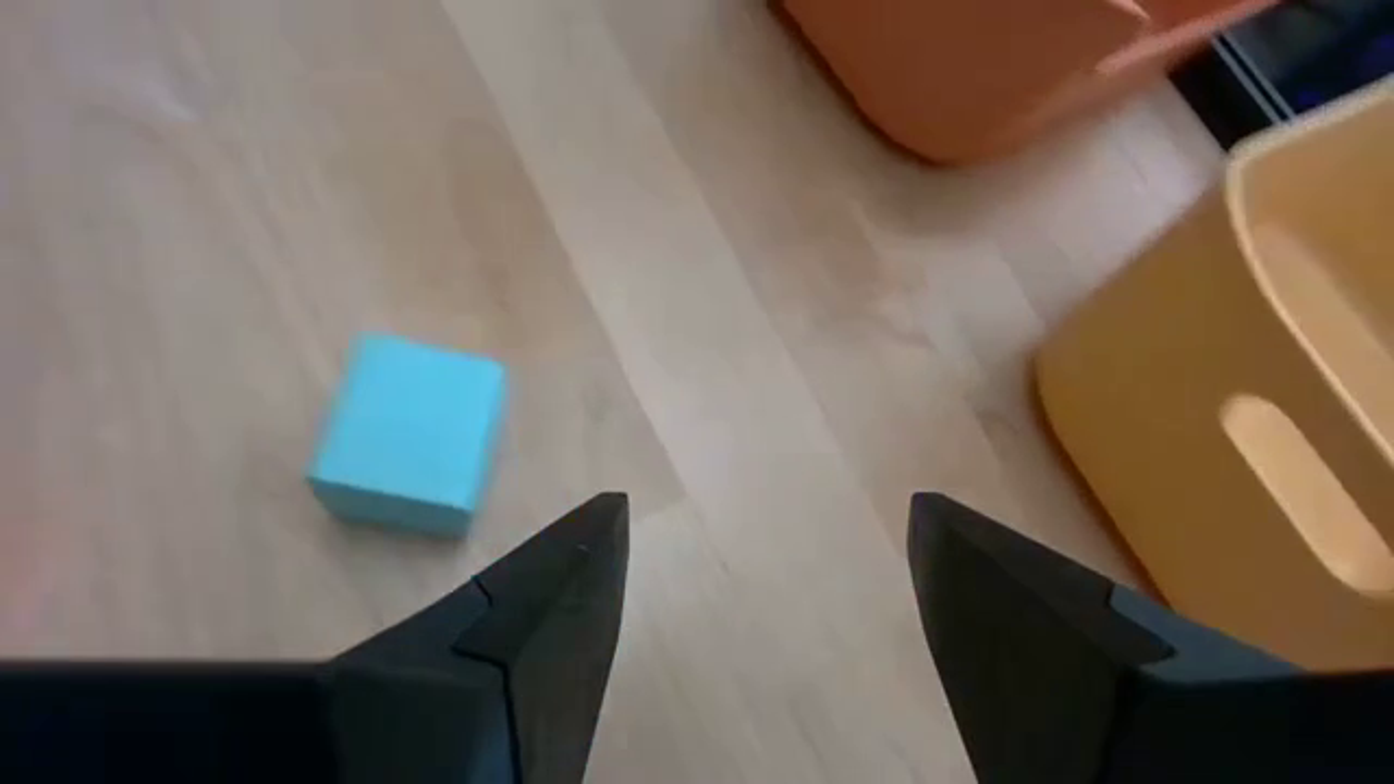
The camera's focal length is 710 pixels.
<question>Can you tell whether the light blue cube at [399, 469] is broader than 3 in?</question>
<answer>No.</answer>
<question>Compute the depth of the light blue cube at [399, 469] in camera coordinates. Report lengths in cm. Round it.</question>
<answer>13 cm.</answer>
